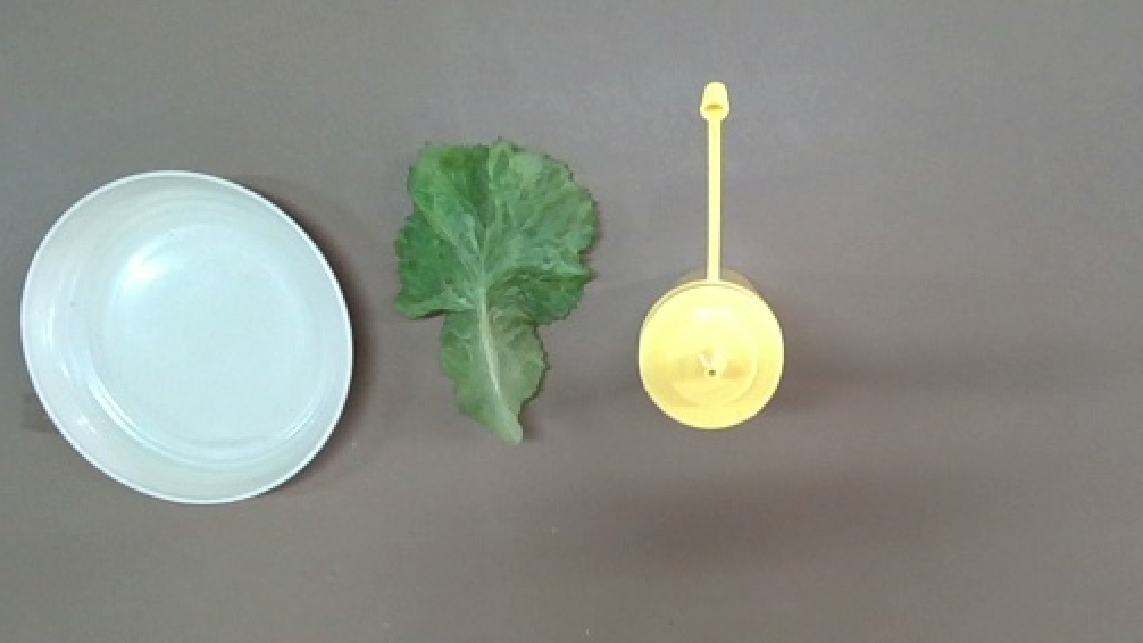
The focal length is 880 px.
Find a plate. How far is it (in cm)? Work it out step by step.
Pixel: (185, 323)
Edge pixels: (64, 215), (310, 461)
Size in the image = √((310 - 64)² + (461 - 215)²) = 348 px
True size ≈ 19.8 cm
Depth = focal length · true size / size in the image = 880 · 19.8 / 348 = 50.1 cm
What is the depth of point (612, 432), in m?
0.54
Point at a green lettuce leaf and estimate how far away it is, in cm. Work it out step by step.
Pixel: (498, 232)
Edge pixels: (441, 363), (529, 153)
Size in the image = √((529 - 441)² + (363 - 153)²) = 228 px
True size ≈ 13.5 cm
Depth = focal length · true size / size in the image = 880 · 13.5 / 228 = 52.1 cm
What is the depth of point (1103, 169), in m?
0.51
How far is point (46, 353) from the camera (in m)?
0.52
